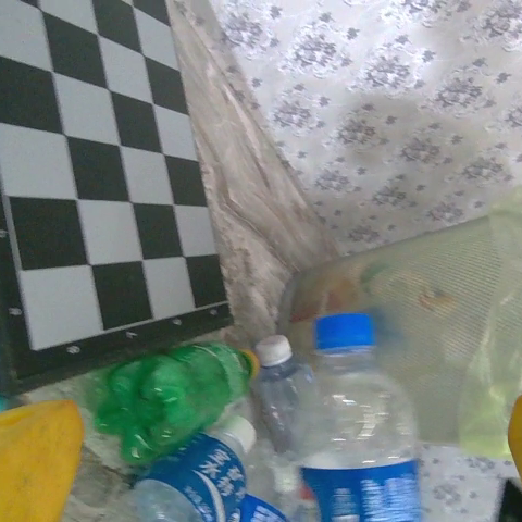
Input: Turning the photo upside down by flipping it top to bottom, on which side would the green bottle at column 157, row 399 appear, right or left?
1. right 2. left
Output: 2
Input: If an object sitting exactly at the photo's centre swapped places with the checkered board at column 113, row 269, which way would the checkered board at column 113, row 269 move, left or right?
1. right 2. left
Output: 1
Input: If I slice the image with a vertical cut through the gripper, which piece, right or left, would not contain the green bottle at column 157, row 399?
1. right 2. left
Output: 1
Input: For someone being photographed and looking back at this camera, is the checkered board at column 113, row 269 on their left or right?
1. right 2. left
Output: 1
